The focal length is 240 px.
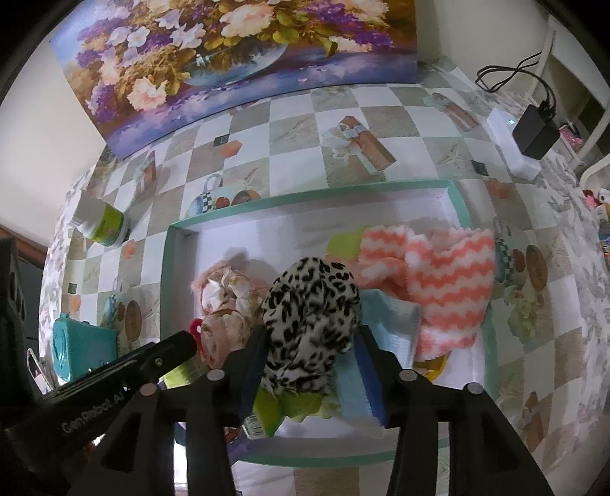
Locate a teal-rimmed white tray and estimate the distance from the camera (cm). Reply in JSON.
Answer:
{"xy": [172, 267], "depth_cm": 21.7}

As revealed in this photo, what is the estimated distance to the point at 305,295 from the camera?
0.12 meters

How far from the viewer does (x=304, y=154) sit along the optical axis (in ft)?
0.80

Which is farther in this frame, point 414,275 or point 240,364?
point 414,275

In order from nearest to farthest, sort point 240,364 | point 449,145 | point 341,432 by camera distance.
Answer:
point 240,364
point 341,432
point 449,145

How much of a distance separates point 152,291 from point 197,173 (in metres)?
0.16

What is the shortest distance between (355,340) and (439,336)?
62 mm

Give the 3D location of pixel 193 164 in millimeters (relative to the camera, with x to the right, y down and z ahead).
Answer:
(-162, -146, 277)

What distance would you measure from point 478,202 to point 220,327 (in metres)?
0.28

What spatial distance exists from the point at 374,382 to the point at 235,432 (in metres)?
0.14

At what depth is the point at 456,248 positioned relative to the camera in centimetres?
15.3

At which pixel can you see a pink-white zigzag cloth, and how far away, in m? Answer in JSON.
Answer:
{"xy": [439, 275], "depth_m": 0.151}

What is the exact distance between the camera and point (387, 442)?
15.5 cm

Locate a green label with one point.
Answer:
(103, 221)

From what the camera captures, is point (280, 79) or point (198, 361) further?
point (280, 79)

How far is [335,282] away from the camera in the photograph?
0.13m

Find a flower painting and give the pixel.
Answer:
(229, 57)

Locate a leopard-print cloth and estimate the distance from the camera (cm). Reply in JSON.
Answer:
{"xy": [309, 305], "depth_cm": 12.1}

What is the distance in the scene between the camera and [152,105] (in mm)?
262

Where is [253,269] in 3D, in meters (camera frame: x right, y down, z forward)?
(-0.052, 0.000, 0.217)

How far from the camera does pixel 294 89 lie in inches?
11.22

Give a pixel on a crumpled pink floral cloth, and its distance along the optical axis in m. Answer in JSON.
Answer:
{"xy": [225, 298], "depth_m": 0.186}

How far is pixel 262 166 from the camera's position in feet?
0.82
